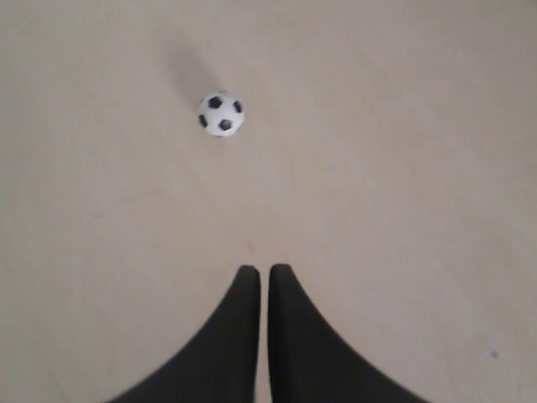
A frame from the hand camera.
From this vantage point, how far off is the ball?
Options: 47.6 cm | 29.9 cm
29.9 cm
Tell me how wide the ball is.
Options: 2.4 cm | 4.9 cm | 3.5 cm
3.5 cm
